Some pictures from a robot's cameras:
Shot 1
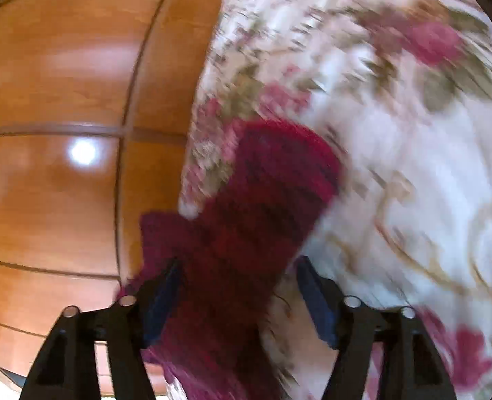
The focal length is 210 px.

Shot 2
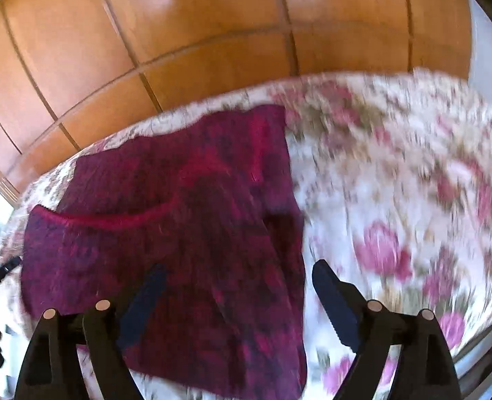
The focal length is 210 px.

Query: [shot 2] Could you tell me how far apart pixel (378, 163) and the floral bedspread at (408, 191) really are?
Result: 6.4cm
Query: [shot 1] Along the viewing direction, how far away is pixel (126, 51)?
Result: 32.4cm
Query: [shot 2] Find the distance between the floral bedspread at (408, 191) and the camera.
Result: 22.0cm
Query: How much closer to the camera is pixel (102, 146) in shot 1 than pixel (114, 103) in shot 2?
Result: 12.3cm
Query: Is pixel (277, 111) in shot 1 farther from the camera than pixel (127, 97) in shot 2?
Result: No
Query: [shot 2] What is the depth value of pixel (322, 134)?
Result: 31.8cm
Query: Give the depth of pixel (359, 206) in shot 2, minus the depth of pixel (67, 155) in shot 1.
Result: -11.8cm
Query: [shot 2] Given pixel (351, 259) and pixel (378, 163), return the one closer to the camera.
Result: Pixel (351, 259)
